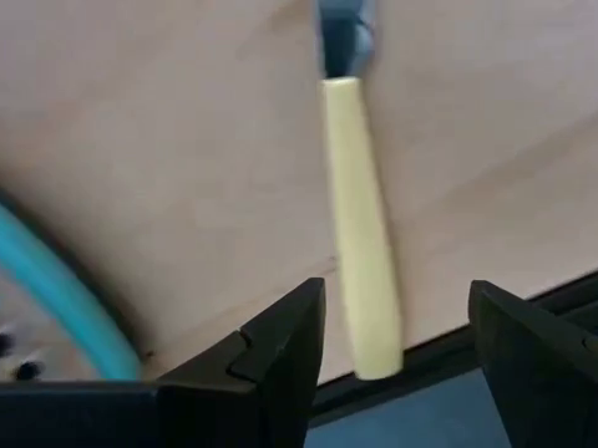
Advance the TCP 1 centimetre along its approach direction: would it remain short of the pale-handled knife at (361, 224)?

Yes.

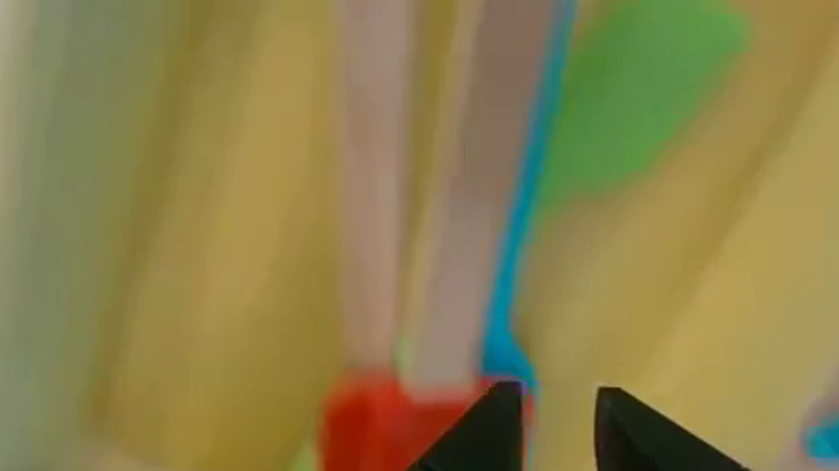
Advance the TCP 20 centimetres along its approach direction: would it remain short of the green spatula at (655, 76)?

No.

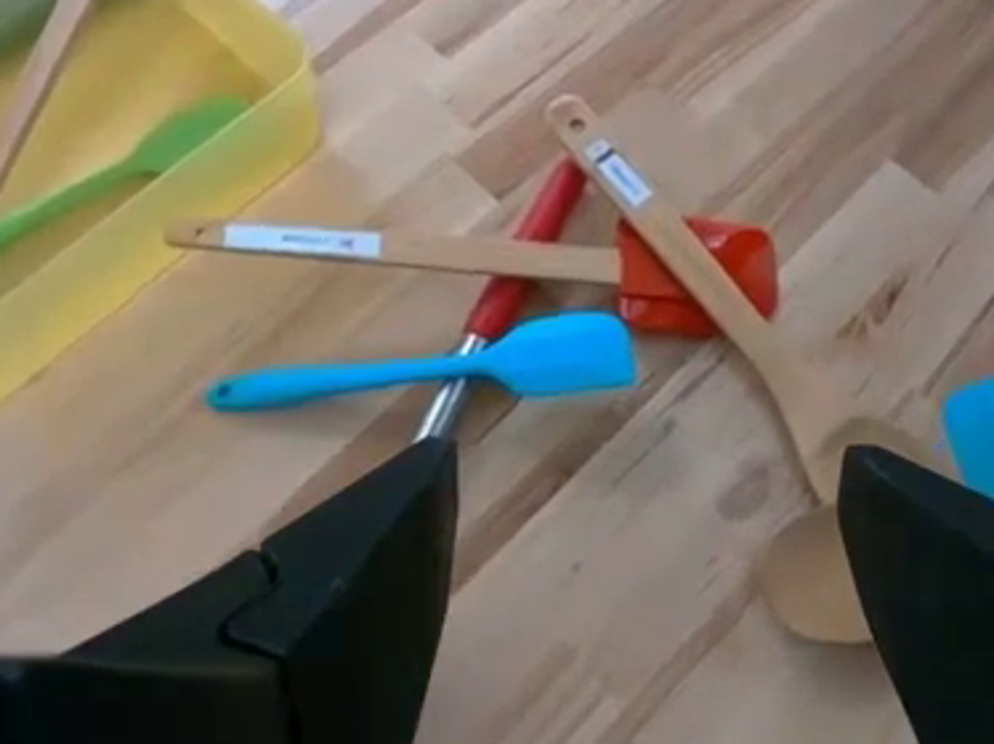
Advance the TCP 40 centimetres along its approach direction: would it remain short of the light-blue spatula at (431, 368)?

No.

